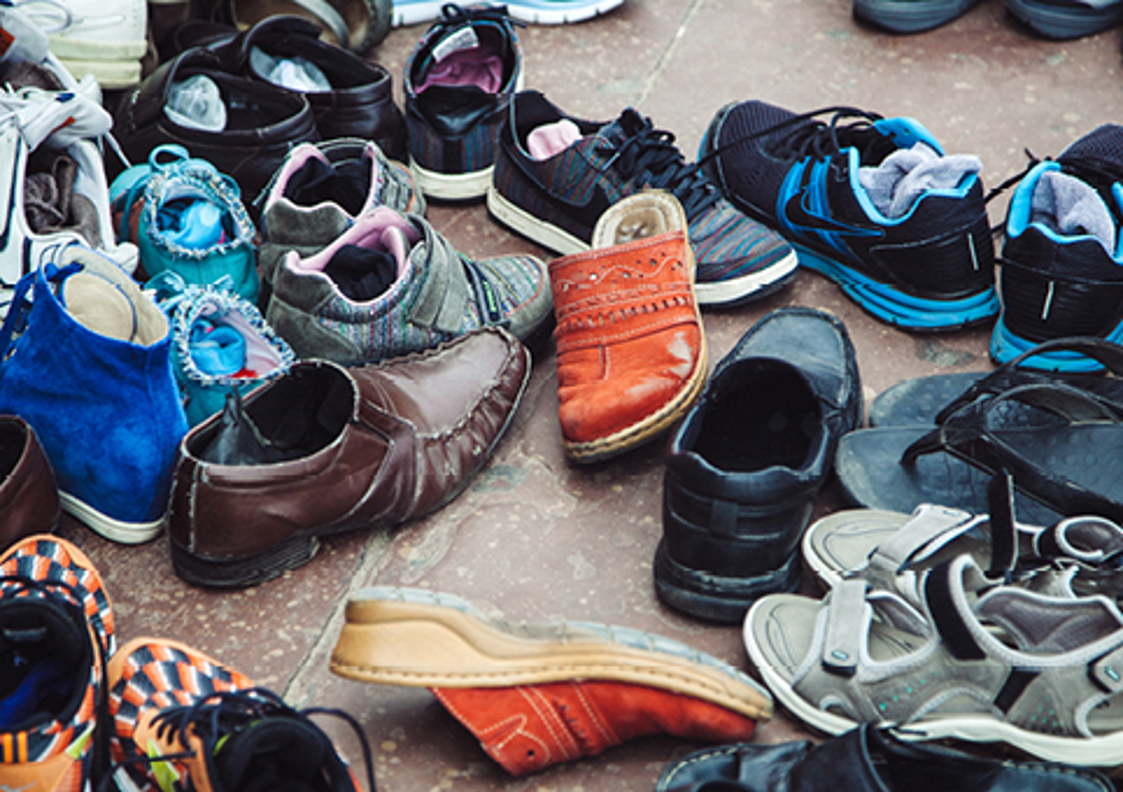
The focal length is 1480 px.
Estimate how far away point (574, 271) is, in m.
1.027
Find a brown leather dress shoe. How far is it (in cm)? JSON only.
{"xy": [336, 455], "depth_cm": 89.8}
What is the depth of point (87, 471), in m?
0.922
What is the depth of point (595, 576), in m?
0.932
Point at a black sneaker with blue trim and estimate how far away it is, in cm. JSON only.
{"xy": [865, 208], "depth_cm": 108.0}
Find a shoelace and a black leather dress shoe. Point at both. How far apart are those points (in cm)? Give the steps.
Shoelace: pixel (811, 133), depth ≈ 118.1 cm
Black leather dress shoe: pixel (756, 464), depth ≈ 93.5 cm
Offset in the image plane ≈ 26.4 cm
Depth offset = 118.1 − 93.5 = 24.6 cm
Straight-line distance = √(offset in the image plane² + depth offset²) = √(26.4² + 24.6²) = 36.1 cm
